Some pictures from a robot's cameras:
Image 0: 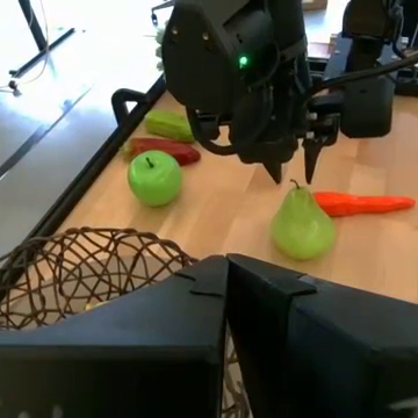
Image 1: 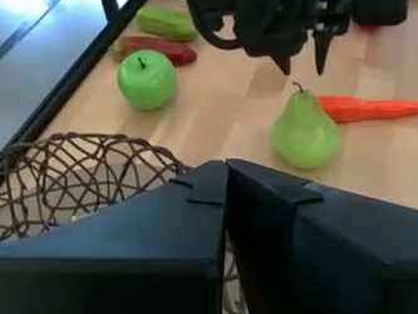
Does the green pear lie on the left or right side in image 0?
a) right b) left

a)

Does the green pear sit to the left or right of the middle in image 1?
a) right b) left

a)

